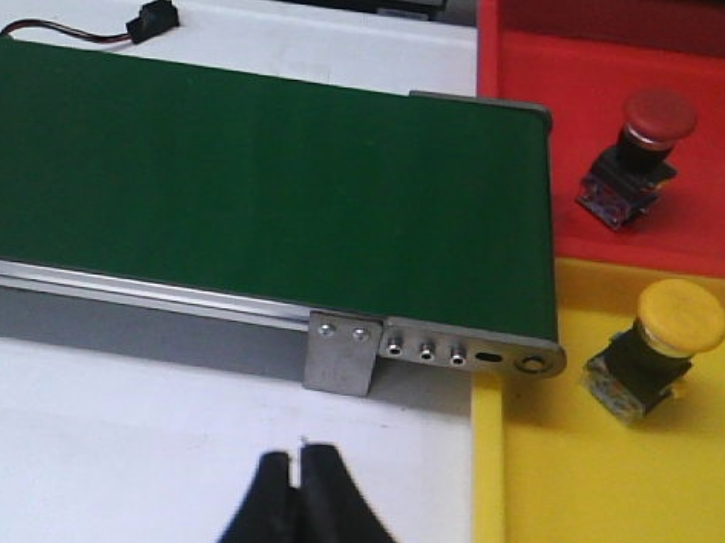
If a spotlight crossed the photo starting at the right edge, would it light the yellow tray at (632, 542) after or before lighting the centre?
A. after
B. before
Answer: B
Would panning the wrist camera slightly left bring the red-capped button at (659, 115) nearer the image centre?
A. no
B. yes
Answer: A
